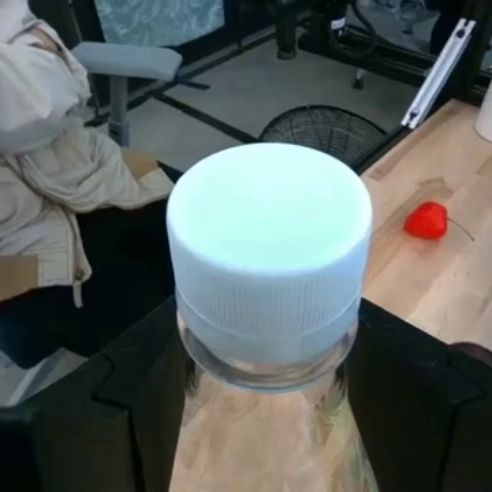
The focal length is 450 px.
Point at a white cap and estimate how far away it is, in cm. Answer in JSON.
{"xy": [268, 207], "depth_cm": 6.3}
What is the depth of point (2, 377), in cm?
82.9
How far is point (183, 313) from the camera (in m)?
0.07
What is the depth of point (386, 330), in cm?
8.4
